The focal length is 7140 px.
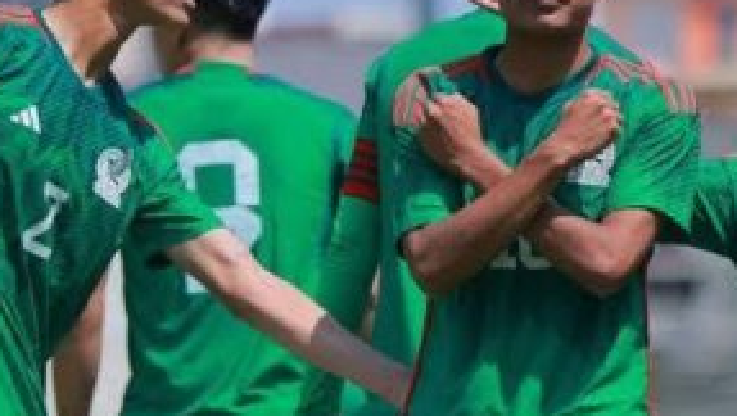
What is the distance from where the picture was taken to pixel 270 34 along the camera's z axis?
58358 millimetres

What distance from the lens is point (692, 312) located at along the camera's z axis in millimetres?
67559

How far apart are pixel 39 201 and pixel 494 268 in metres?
1.00

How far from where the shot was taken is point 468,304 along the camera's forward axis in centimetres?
1483

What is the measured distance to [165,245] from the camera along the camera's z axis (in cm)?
1614

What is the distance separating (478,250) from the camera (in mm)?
14320

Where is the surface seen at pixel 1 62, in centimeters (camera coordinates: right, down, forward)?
(-77, -30, 1496)

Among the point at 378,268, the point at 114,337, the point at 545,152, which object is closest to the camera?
the point at 545,152

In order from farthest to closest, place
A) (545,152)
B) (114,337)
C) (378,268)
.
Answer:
(114,337) > (378,268) > (545,152)

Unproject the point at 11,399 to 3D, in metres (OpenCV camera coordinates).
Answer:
(-0.74, 0.40, 14.87)

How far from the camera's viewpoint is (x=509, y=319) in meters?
14.7

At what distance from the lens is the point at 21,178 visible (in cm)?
1498

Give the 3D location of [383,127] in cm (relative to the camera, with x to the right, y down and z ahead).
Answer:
(3, -18, 1578)

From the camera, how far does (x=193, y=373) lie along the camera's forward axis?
19.5m

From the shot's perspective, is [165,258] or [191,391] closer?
[165,258]

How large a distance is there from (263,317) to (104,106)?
2.81ft

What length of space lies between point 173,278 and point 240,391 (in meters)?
0.36

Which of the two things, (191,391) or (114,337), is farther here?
(114,337)

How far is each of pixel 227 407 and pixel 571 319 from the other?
192 inches

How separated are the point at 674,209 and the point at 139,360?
5.16m

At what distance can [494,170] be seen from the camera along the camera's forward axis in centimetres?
1446

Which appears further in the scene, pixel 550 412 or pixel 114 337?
pixel 114 337

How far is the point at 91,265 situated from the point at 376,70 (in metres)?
1.21
